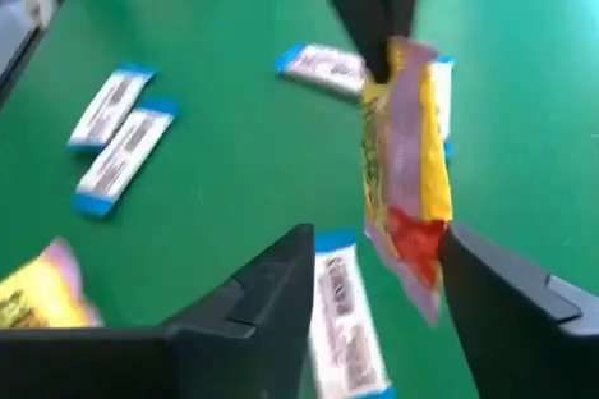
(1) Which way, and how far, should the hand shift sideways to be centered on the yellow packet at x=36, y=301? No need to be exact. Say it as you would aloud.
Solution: seventeen centimetres left
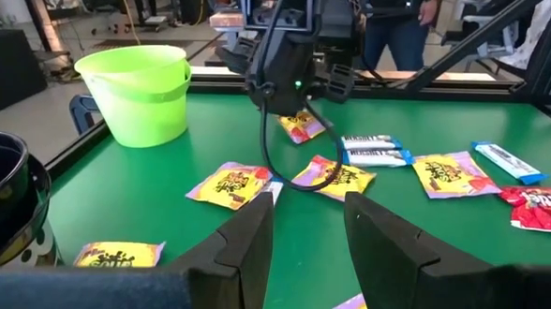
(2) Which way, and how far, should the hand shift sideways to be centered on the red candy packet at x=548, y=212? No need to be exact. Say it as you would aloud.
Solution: twenty-five centimetres right
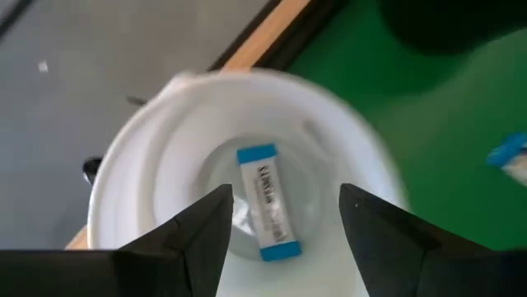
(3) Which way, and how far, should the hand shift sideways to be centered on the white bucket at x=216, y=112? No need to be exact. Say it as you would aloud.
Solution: four centimetres left
